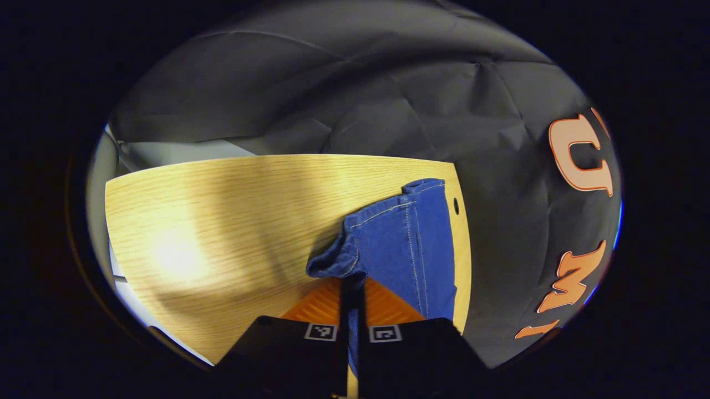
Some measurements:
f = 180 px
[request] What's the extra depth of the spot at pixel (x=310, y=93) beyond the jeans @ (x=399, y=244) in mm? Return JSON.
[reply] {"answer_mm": 279}
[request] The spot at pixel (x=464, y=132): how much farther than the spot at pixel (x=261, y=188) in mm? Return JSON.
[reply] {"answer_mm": 388}
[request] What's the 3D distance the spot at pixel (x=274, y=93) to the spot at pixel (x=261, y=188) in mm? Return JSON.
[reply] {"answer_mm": 543}
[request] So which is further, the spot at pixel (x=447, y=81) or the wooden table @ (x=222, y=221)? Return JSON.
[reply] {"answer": "spot at pixel (x=447, y=81)"}
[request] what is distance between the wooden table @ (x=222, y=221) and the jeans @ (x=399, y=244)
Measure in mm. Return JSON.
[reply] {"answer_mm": 185}
